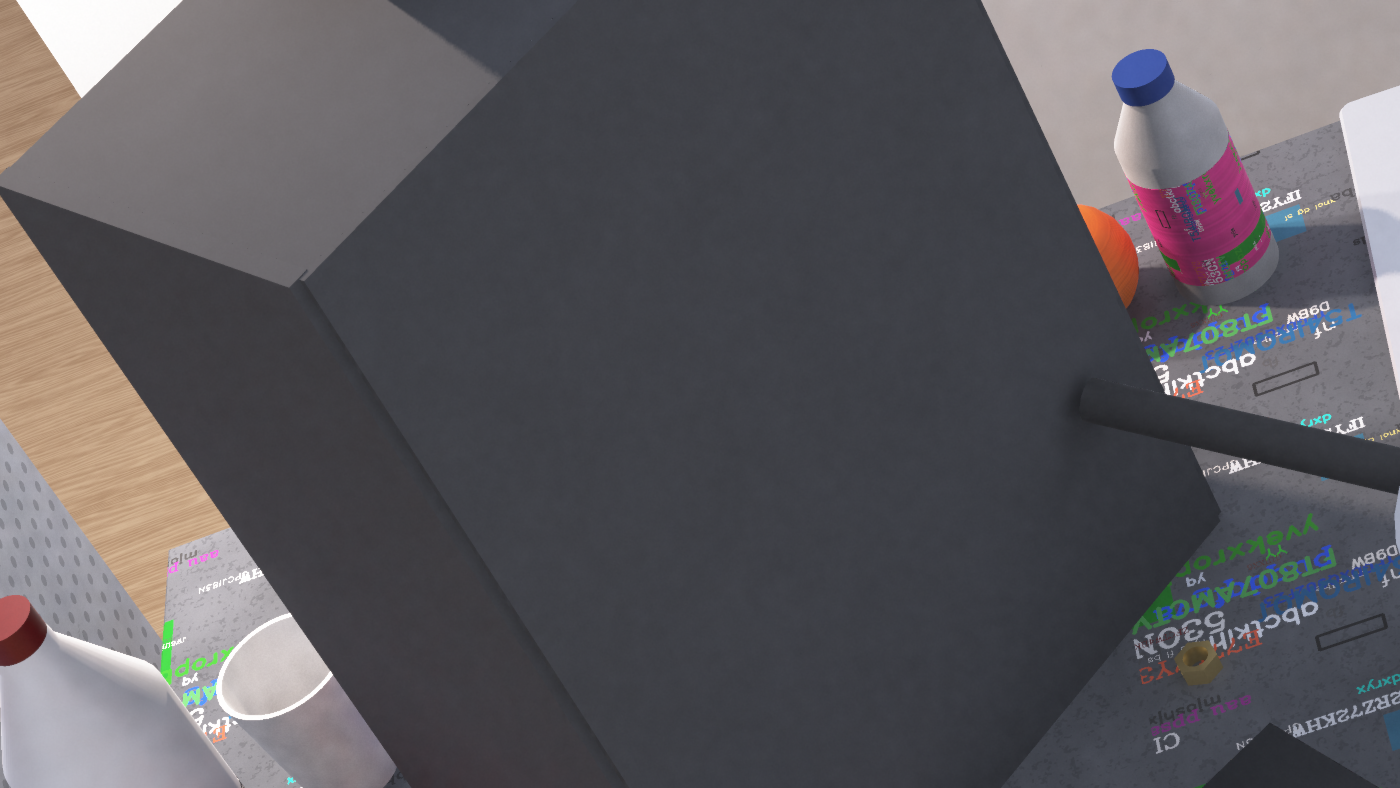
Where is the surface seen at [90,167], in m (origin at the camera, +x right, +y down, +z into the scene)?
(-0.261, -0.097, 1.725)

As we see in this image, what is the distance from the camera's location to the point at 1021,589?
194.5 cm

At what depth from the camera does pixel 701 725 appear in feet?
5.95

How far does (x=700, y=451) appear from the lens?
69.81 inches

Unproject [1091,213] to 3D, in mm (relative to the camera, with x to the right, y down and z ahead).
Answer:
(209, -97, 2157)

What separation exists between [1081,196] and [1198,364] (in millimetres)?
519

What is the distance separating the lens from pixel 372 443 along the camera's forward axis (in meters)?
1.67

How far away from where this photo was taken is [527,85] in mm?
1654

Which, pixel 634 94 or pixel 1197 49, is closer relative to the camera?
pixel 634 94

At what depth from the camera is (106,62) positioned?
8.289 ft

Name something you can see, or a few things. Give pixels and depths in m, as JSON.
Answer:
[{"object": "bottle", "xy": [1190, 184], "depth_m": 2.102}]

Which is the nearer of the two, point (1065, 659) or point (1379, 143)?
point (1065, 659)

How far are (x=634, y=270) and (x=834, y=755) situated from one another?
0.29 m

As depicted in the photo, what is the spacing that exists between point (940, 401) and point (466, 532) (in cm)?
28.4

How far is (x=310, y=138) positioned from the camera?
1.67 m

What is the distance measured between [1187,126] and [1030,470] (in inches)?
10.10

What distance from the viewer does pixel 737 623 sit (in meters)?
1.81

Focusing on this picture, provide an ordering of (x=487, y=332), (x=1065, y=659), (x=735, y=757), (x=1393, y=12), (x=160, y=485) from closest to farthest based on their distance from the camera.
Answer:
(x=487, y=332) → (x=735, y=757) → (x=1065, y=659) → (x=1393, y=12) → (x=160, y=485)
